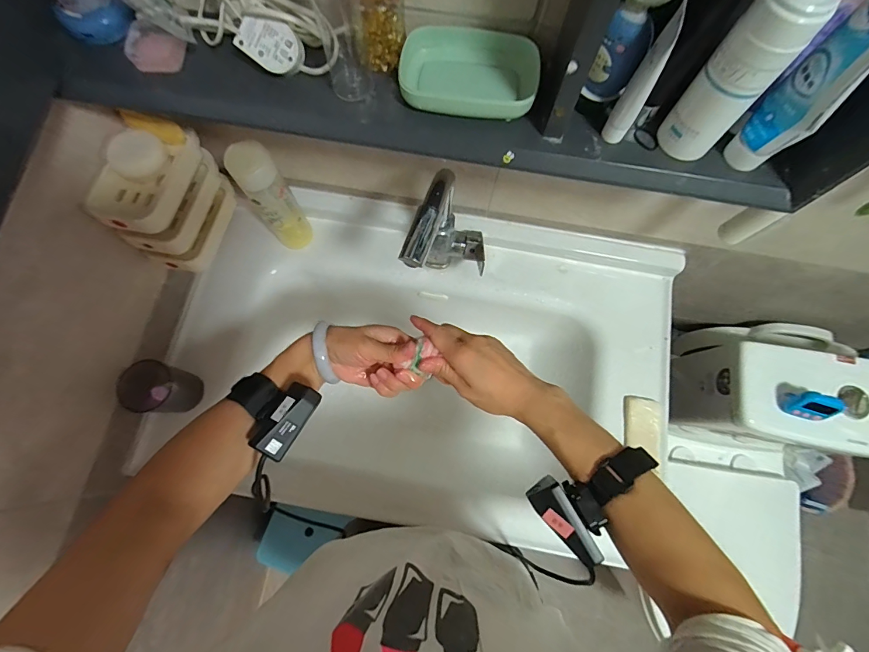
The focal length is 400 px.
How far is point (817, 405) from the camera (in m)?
0.614
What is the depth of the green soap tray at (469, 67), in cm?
37.1
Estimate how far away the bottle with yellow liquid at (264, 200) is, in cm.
60.2
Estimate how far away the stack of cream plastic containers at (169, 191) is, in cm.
53.4
